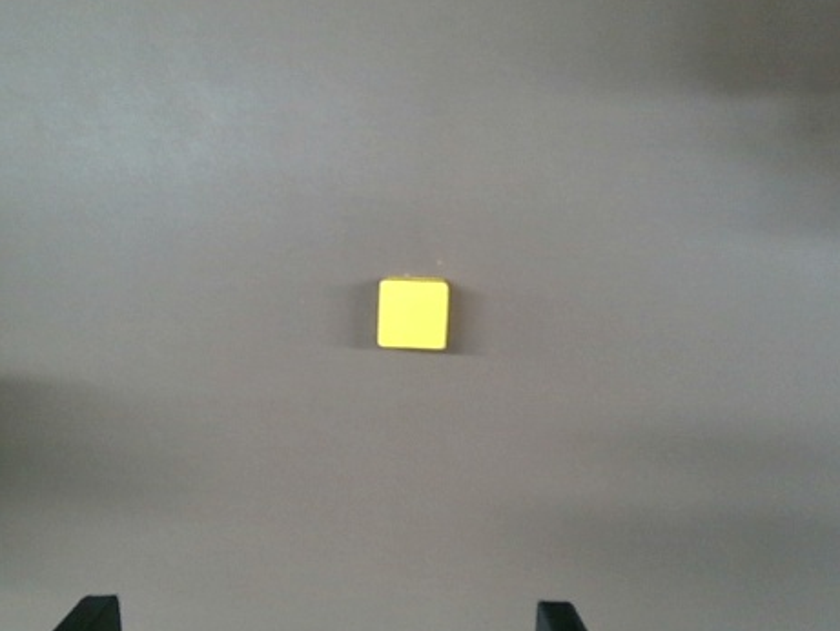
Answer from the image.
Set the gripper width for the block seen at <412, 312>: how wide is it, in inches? I'd estimate 2.1 in.
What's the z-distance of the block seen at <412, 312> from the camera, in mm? Approximately 530 mm.
